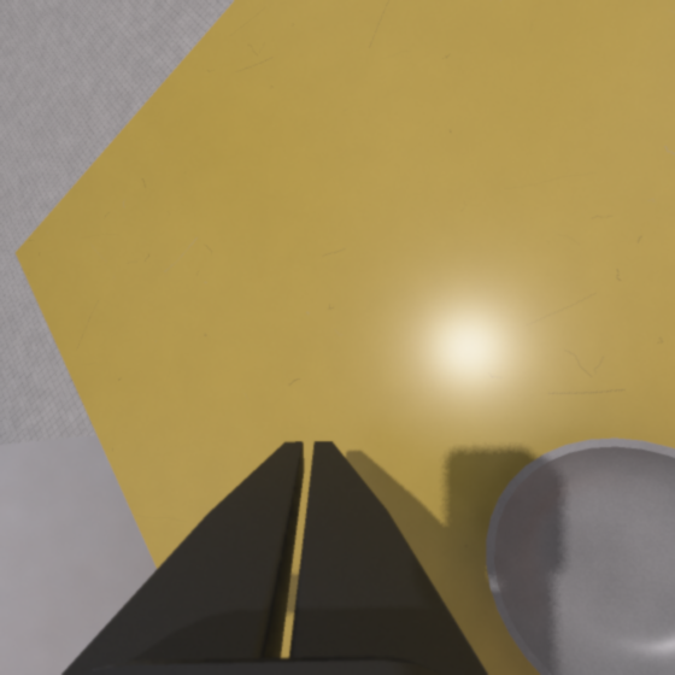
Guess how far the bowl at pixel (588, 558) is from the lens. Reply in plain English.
About 15.0 cm.
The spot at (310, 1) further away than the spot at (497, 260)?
yes
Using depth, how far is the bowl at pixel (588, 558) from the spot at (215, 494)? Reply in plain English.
approx 18.2 cm
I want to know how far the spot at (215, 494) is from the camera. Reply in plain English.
The depth is 21.5 cm.
